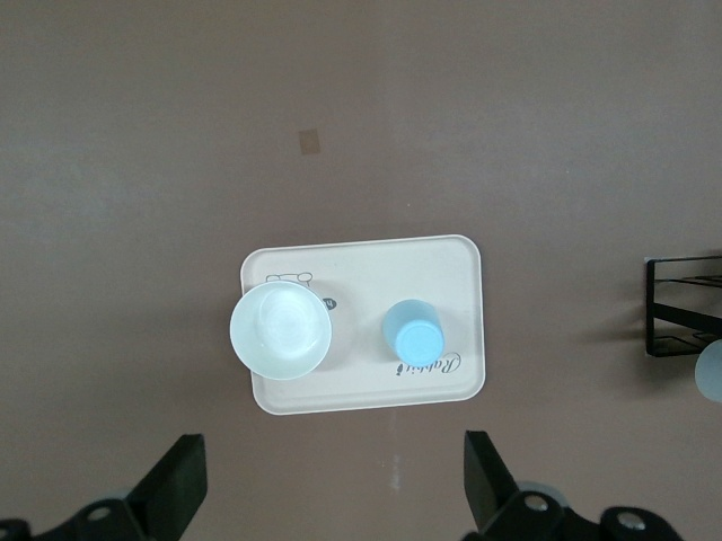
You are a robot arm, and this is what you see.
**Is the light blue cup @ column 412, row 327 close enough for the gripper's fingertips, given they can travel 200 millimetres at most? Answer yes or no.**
No

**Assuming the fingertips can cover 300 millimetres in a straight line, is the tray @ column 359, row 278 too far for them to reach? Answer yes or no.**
Yes

